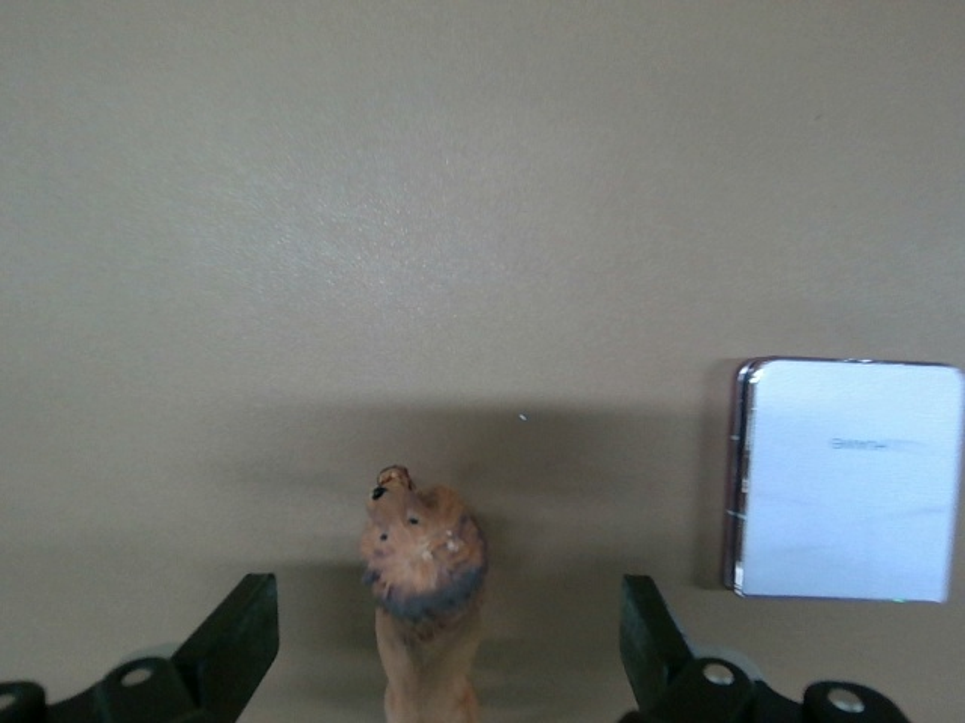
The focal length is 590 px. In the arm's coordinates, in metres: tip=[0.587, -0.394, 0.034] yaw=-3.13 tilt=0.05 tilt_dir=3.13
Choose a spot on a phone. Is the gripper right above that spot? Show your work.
Phone: at (845, 479)
Where the gripper would land: (450, 588)
Gap right in the picture ≈ 0.136 m
Gap up in the picture ≈ 0.016 m
Picture right, in the arm's axes = (cos(yaw), sin(yaw)) = (cos(-3.13), sin(-3.13)) = (-1.000, -0.012)
Picture up, in the arm's axes = (-sin(yaw), cos(yaw)) = (0.012, -1.000)
Move = gap right × picture right + gap up × picture up = 0.136 × (-1.000, -0.012) + 0.016 × (0.012, -1.000) = (-0.136, -0.018) m
New position = tip + move = (0.587, -0.394) + (-0.136, -0.018) = (0.451, -0.412) m
Distance to move = √((-0.136)² + (-0.018)²) = 0.137 m
Lined up (within 0.02 m)? 0.137 ≥ 0.02, so no
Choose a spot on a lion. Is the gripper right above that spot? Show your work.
Lion: at (425, 579)
Where the gripper would land: (450, 588)
Gap right in the picture ≈ -0.006 m
Gap up in the picture ≈ 0.010 m
Picture right, in the arm's axes = (cos(yaw), sin(yaw)) = (cos(-3.13), sin(-3.13)) = (-1.000, -0.012)
Picture up, in the arm's axes = (-sin(yaw), cos(yaw)) = (0.012, -1.000)
Move = gap right × picture right + gap up × picture up = -0.006 × (-1.000, -0.012) + 0.010 × (0.012, -1.000) = (0.006, -0.010) m
New position = tip + move = (0.587, -0.394) + (0.006, -0.010) = (0.593, -0.404) m
Distance to move = √(0.006² + (-0.010)²) = 0.012 m
Lined up (within 0.02 m)? 0.012 < 0.02, so yes
